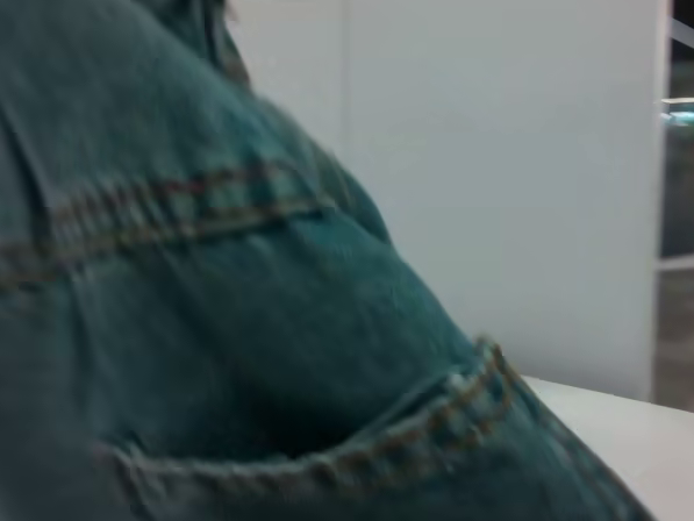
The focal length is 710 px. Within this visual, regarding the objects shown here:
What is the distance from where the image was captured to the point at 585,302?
72.3 cm

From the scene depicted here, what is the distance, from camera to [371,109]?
863mm

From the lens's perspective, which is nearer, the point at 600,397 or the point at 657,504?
the point at 657,504

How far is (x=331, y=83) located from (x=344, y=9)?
0.087 metres

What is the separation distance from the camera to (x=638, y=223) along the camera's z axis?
68.6cm

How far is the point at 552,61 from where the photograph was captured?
72.4cm

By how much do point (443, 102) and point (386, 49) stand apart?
0.336 ft

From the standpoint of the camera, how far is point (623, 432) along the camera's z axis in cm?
56.2

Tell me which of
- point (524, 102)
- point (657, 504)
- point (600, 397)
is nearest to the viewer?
point (657, 504)

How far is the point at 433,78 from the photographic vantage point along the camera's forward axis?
0.809 metres

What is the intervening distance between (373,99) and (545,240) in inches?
10.76

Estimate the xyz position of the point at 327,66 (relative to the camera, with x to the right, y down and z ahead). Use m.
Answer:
(-0.025, -0.244, 0.897)

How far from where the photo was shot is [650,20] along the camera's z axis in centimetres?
66.9

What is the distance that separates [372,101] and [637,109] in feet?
1.014

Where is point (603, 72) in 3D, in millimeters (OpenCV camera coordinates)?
(249, -182, 695)

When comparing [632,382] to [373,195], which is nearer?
[632,382]

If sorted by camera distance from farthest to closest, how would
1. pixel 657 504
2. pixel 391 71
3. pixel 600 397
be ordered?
pixel 391 71 → pixel 600 397 → pixel 657 504

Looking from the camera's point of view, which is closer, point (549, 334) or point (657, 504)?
point (657, 504)

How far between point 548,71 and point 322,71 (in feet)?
0.973

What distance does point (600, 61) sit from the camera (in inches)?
27.40

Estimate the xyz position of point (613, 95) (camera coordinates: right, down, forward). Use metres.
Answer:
(0.257, -0.159, 0.692)

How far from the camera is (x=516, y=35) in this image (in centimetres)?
74.5

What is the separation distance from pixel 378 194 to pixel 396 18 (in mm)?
206
